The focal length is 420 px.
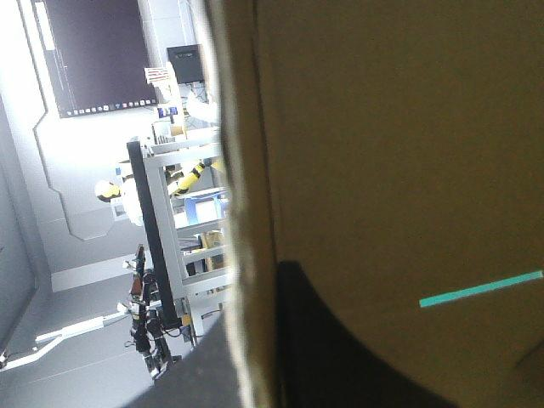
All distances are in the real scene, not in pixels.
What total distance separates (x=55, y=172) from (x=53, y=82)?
970mm

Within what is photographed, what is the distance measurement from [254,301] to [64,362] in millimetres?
3399

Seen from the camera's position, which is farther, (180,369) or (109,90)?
(109,90)

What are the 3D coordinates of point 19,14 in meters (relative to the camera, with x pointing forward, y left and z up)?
(4.419, 2.596, 1.760)

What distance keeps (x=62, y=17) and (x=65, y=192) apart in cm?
187.1

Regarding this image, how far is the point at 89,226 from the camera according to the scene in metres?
4.848

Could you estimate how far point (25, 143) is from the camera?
14.982 feet

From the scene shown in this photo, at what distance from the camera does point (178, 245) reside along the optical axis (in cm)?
167.3

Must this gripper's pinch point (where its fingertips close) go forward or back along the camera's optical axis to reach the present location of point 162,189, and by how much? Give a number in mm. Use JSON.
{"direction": "forward", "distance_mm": 1529}

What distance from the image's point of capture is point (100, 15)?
4.570 m

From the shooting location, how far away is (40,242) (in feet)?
15.346

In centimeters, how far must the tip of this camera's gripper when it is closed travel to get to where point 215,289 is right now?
175.8

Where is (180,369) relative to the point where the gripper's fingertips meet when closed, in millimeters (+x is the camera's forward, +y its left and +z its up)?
(-51, 16, 1)

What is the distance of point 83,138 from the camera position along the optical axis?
4695 millimetres

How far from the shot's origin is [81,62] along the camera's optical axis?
458.3 centimetres

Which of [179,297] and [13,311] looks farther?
[13,311]

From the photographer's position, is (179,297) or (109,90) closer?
(179,297)

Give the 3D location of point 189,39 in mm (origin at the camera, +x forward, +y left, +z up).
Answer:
(4868, 906, 1654)

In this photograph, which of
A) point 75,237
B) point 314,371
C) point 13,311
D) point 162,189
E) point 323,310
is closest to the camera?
point 314,371

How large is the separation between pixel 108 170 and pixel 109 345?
2.372 meters

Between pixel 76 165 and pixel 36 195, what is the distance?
1.776 feet

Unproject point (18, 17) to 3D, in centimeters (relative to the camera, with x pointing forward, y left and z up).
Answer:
(444.1, 261.7, 173.3)

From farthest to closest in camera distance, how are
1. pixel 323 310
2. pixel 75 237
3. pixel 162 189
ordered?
pixel 75 237
pixel 162 189
pixel 323 310

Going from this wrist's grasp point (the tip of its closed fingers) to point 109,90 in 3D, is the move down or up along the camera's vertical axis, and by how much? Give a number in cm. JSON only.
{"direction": "up", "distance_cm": 105.9}

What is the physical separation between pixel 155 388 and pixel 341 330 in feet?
0.116

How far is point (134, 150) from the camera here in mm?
1519

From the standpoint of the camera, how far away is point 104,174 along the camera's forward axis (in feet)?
15.820
